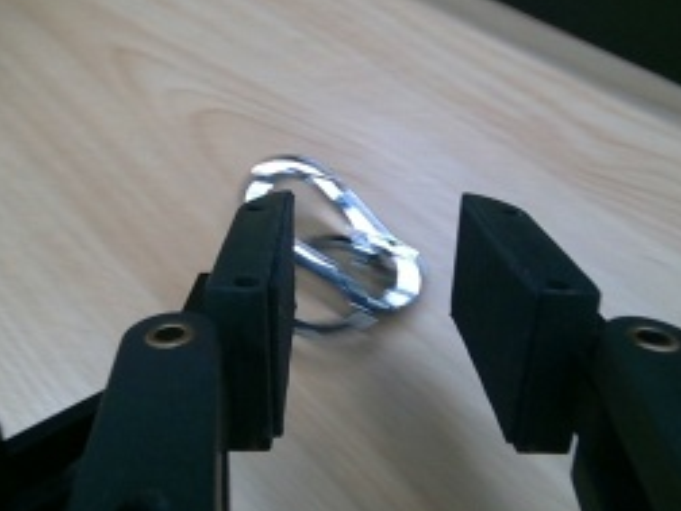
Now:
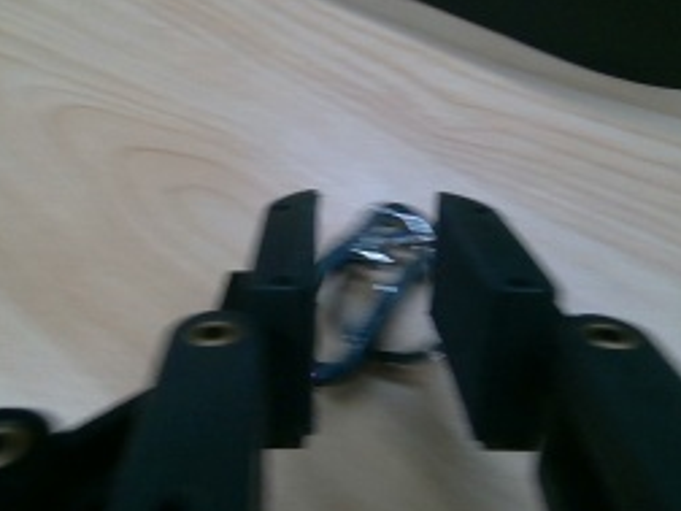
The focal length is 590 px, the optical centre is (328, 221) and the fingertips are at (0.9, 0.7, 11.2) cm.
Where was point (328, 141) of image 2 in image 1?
[471, 167]
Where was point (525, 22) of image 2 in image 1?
out of view
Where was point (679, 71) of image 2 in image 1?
out of view
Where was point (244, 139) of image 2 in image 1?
[387, 157]
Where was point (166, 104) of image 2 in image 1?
[308, 116]
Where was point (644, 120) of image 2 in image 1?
out of view
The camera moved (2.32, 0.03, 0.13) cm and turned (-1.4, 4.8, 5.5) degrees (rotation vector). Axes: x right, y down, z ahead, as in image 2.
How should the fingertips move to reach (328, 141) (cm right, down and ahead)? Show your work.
In image 1: (471, 167)
Lens distortion: small
With the camera's turn undone = (471, 167) rotated by (1.4, -4.8, -5.5) degrees = (414, 142)
Shift in x = 414 - 328 = 86 px
Pixels from centre = 414 - 328 = 86 px
Depth = (focal length * move right - pixels from centre * move ahead) / shift = (590 * 2.32 - 86 * 0.13) / 86 = (1368.8 - 11.18) / 86 = 1357.62 / 86 = 15.8 cm
Right of the camera = (x - centre x) * depth / focal length = (328 - 328) * 15.8 / 590 = 0.0 cm
Down from the camera = (y - centre y) * depth / focal length = (141 - 221) * 15.8 / 590 = -2.1 cm
From the fingertips = (right, down, depth) - fingertips = (0.0, -2.1, 15.8) - (0.9, 0.7, 11.2) = (-0.9, -2.8, 4.6) cm
Is that point where the fingertips would close? no
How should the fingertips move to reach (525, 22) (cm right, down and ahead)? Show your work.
In image 1: out of view, so can't triangulate
Depth by eye ~ 15.8 cm
Right of the camera = (x - centre x) * depth / focal length = (525 - 328) * 15.8 / 590 = 5.3 cm
Down from the camera = (y - centre y) * depth / focal length = (22 - 221) * 15.8 / 590 = -5.3 cm
From the fingertips = (right, down, depth) - fingertips = (5.3, -5.3, 15.8) - (0.9, 0.7, 11.2) = (4.4, -6.0, 4.6) cm
Is that point where the fingertips would close? no
